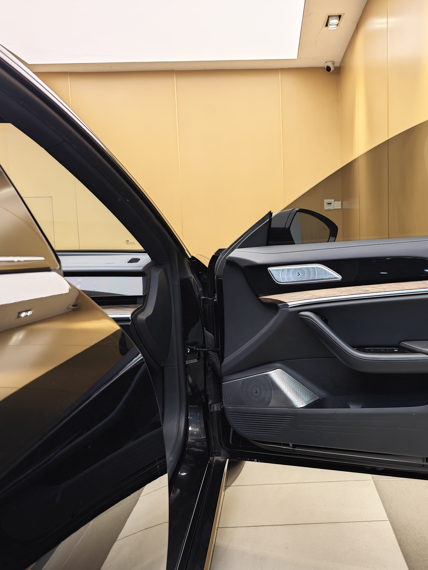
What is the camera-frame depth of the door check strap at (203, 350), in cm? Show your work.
Opposite edges: (186, 349), (220, 349)
Actual span across the line of sight ≈ 11.4 cm
Apparent span = 220 − 186 = 34 px
Focal length ≈ 510 px
Depth = focal length × actual span / apparent span = 510 × 11.4 / 34 = 171.0 cm
